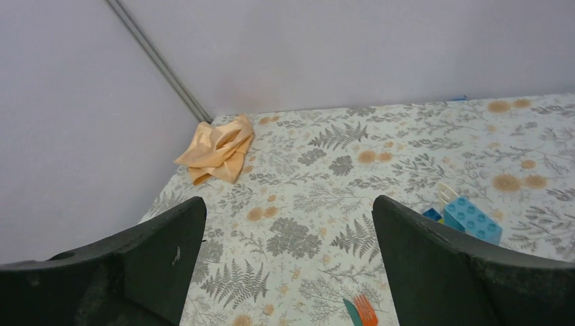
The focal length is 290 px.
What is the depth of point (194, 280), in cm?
62.3
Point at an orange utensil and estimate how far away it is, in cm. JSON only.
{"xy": [366, 312], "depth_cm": 45.4}
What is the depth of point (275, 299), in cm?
52.6
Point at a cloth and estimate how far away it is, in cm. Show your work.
Location: (212, 157)
Opposite edges: (196, 184), (242, 115)
Size in pixels = sqrt((242 - 196)^2 + (184 - 115)^2) = 83 px
Physical size ≈ 25.1 cm
Distance = focal length * physical size / size in pixels = 290 * 25.1 / 83 = 87.7 cm
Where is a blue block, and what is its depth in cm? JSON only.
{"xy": [466, 219], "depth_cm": 37.3}
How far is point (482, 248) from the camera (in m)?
0.081
